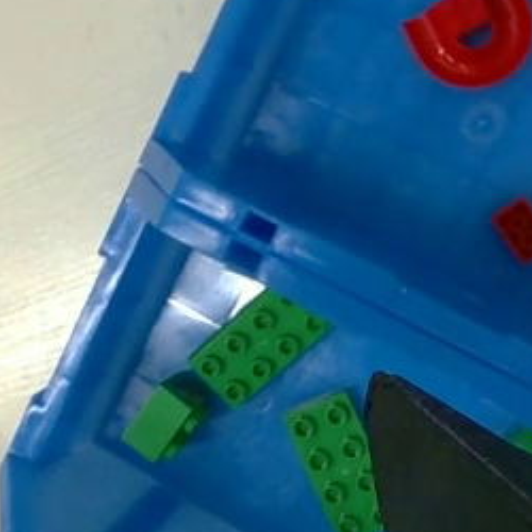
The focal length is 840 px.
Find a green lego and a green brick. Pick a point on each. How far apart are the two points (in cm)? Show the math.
Green lego: at (271, 333), depth ≈ 37.0 cm
Green brick: at (173, 413), depth ≈ 36.7 cm
Offset across the image ≈ 5.6 cm
Depth offset = 37.0 − 36.7 = 0.3 cm
Total distance = √(offset across the image² + depth offset²) = √(5.6² + 0.3²) = 5.6 cm
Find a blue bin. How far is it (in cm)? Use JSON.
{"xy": [313, 169], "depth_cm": 37.3}
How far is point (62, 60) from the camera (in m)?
0.407
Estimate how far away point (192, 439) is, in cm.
39.8
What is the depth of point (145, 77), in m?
0.395
